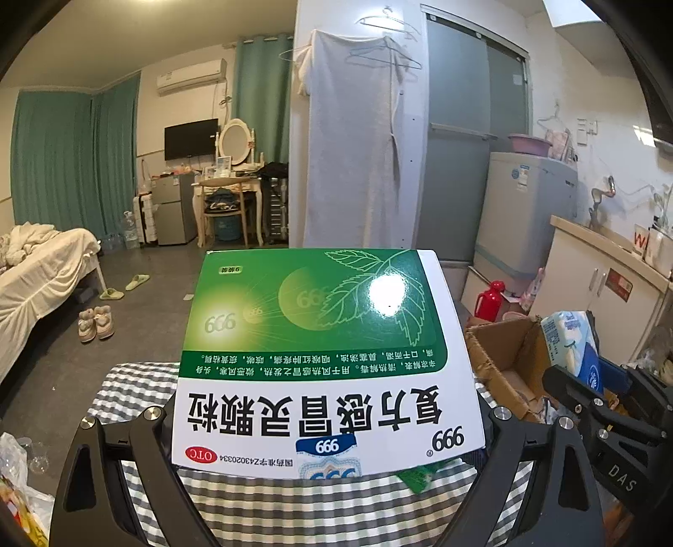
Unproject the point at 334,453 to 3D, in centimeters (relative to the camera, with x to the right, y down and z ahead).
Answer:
(0.2, 4.5, 6.1)

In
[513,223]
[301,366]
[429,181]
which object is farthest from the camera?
[429,181]

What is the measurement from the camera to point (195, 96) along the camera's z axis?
2.153m

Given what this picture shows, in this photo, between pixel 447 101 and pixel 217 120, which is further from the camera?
pixel 217 120

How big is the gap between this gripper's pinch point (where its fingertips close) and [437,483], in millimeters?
225

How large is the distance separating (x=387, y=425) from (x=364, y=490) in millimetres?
220

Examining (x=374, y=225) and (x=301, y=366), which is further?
(x=374, y=225)

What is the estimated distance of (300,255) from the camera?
0.099 meters

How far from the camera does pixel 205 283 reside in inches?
3.56

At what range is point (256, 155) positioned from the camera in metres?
2.535

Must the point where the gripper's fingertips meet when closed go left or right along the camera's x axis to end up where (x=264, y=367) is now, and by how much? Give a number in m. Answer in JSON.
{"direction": "left", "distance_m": 0.018}

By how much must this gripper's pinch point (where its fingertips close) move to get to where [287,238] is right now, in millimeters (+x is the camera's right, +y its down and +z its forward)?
(-405, -550, 2500)

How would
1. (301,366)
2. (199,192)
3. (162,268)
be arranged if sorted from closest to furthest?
(301,366), (162,268), (199,192)

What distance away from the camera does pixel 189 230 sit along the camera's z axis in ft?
8.855

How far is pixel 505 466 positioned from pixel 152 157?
373.4cm

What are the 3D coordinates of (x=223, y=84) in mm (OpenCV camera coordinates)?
(-1199, -2365, 2127)

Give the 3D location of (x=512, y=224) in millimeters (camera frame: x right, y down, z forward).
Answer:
(1014, -347, 1115)

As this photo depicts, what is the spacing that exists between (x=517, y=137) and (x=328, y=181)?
119.8 centimetres

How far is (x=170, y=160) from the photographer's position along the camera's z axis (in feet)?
8.127

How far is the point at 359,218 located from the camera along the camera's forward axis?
137.9cm

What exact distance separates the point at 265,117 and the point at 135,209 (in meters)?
1.880

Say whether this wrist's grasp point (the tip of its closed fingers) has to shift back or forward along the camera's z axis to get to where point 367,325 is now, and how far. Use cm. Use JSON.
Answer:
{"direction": "back", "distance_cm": 4.7}

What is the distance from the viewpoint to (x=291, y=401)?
0.227ft

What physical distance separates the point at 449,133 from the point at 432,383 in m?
1.660

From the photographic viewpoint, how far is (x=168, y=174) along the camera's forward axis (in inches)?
92.63

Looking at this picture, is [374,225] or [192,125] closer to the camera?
[374,225]

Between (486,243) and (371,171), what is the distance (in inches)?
32.92
